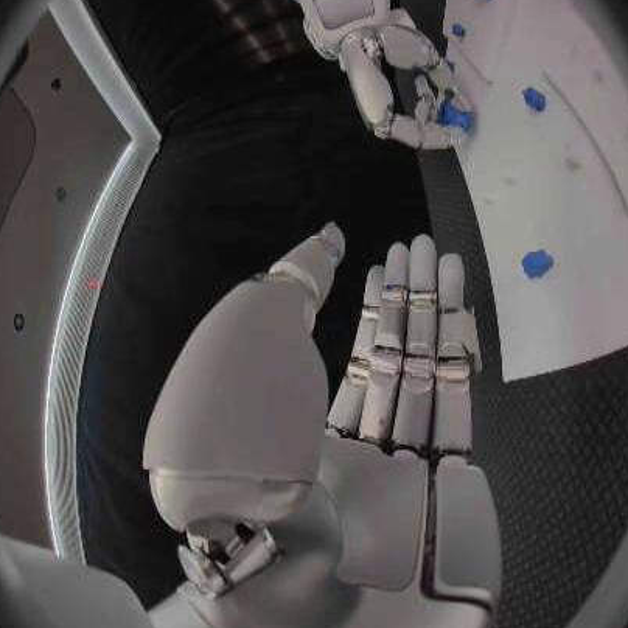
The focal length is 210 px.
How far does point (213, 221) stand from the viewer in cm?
92.9

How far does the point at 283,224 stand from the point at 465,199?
27.80 inches

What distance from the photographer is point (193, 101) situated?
1.170 meters

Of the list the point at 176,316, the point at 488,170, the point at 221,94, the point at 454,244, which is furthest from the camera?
the point at 221,94

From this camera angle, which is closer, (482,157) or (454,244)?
(482,157)

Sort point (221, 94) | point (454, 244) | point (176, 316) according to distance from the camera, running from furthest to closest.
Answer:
point (221, 94), point (176, 316), point (454, 244)

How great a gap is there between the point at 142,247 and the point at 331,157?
1090 mm

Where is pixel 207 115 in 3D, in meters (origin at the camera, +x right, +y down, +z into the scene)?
(-0.785, -1.166, 1.193)

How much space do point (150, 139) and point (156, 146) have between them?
8.5 cm

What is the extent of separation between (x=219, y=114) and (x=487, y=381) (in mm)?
1804

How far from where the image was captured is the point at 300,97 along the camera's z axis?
42.28 inches

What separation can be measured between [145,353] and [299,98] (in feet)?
4.646

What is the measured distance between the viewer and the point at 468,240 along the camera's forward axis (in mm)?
231

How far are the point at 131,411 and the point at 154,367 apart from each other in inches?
8.28

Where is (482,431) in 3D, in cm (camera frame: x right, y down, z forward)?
(19.3, 10.8, 18.4)

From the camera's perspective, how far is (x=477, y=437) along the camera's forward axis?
0.190 meters

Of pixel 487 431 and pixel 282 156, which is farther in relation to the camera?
pixel 282 156

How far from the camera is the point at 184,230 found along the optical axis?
945 mm

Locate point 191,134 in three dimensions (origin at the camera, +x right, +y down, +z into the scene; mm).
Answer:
(-898, -1055, 1203)

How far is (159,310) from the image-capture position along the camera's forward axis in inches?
32.76

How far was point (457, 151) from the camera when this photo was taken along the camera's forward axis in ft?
0.758

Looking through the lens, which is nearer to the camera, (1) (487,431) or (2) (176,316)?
(1) (487,431)

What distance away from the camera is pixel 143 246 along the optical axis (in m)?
0.959
